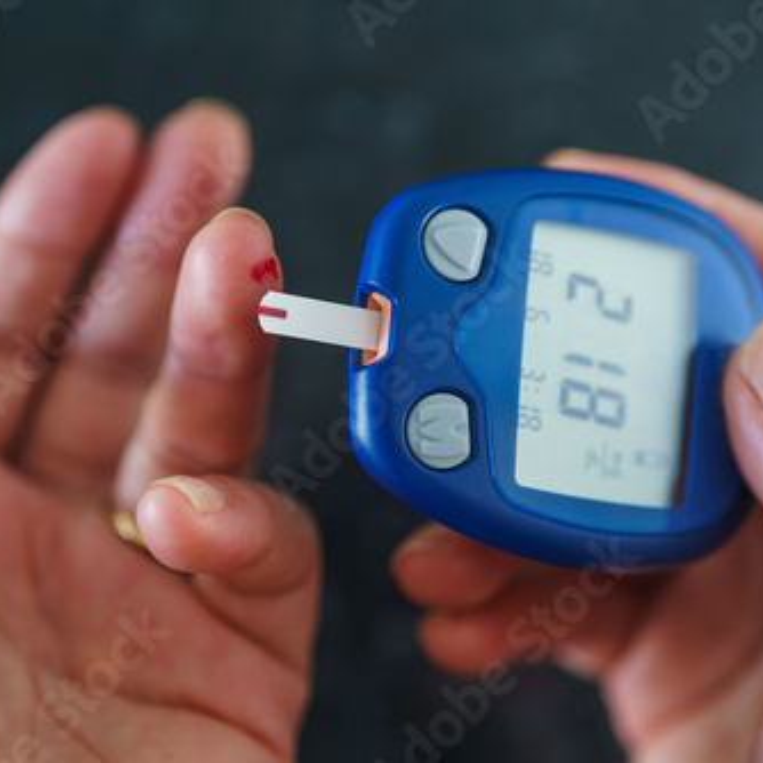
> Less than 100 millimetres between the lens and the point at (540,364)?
Nope
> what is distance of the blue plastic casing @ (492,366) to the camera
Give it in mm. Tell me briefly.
243 millimetres from the camera.
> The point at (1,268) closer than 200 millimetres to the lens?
Nope
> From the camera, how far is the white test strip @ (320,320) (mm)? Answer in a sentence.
That's 231 millimetres.
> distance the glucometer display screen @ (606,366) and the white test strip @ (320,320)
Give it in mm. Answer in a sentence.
I get 52 millimetres.
